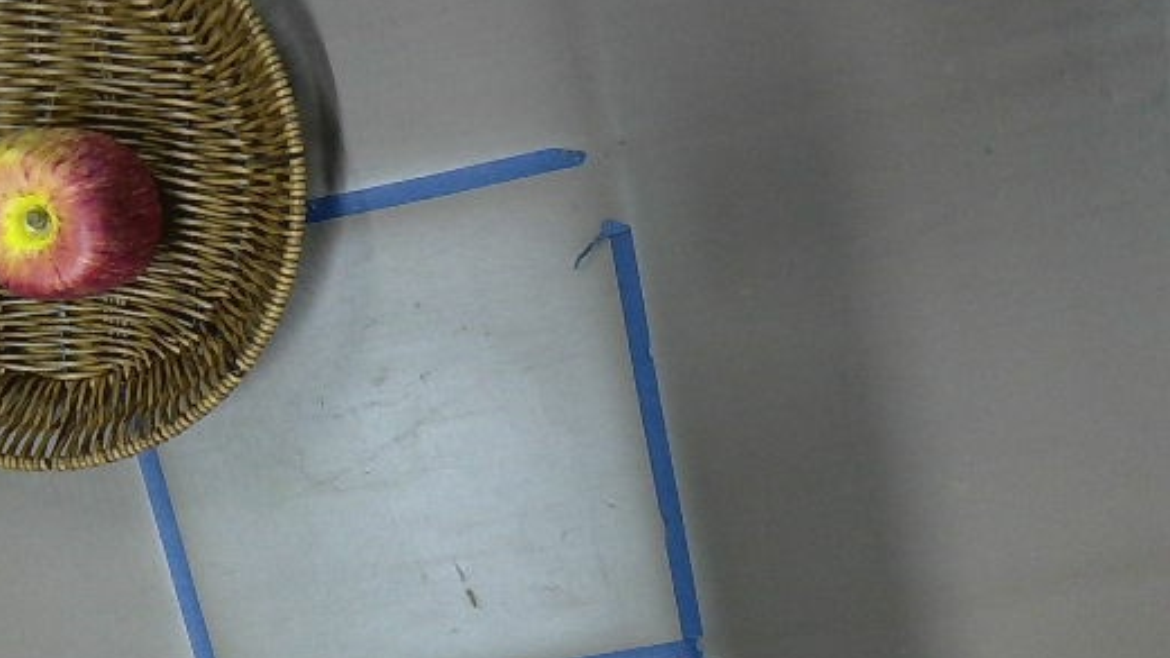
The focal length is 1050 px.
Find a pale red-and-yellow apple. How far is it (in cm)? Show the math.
Location: (61, 200)
Opposite edges: (64, 129), (64, 297)
Size in the image = 297 − 129 = 168 px
Real size ≈ 6.4 cm
Depth = focal length × real size / size in the image = 1050 × 6.4 / 168 = 40.0 cm
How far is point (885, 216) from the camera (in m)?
0.45
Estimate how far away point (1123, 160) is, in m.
0.44
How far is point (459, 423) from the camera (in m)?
0.48
